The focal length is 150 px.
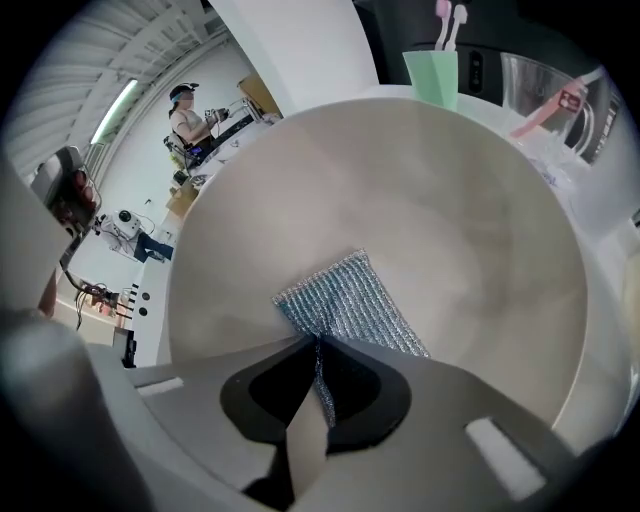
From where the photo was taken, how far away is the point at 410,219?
0.484ft

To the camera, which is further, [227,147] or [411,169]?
[227,147]

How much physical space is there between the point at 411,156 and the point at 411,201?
0.049m

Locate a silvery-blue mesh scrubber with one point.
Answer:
(353, 304)

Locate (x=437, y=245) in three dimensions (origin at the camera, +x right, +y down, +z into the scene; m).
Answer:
(0.124, -0.015, 0.134)

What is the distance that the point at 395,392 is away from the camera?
41 mm

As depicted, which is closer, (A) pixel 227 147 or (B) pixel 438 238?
(B) pixel 438 238

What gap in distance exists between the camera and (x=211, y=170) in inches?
20.08

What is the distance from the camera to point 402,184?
0.472 feet

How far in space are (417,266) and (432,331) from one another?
0.064 metres

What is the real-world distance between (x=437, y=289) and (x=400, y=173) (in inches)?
5.00

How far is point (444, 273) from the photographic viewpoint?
4.97 inches

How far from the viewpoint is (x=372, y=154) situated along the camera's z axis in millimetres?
138

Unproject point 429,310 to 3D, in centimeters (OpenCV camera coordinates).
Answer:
(10.4, 4.8, 12.0)

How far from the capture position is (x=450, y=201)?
0.407 ft

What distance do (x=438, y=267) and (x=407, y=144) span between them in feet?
0.432

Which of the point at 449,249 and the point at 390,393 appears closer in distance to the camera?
the point at 390,393

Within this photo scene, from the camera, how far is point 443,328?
11.0cm

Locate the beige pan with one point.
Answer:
(459,210)
